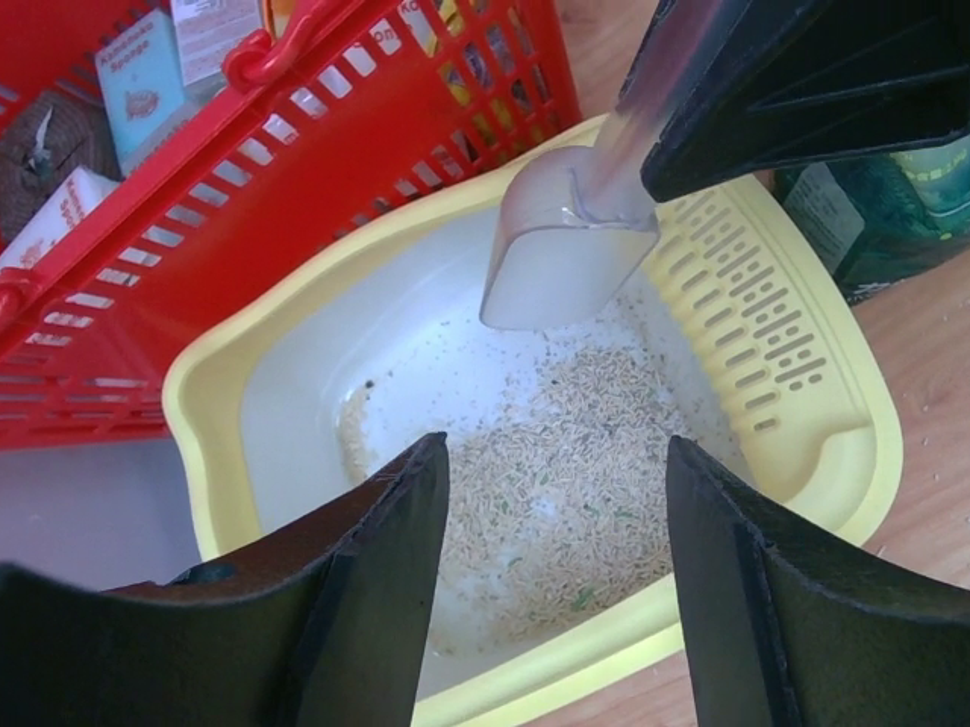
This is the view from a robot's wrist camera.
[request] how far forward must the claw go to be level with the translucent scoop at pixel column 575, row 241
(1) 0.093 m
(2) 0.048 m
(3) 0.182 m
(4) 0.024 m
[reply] (1) 0.093 m
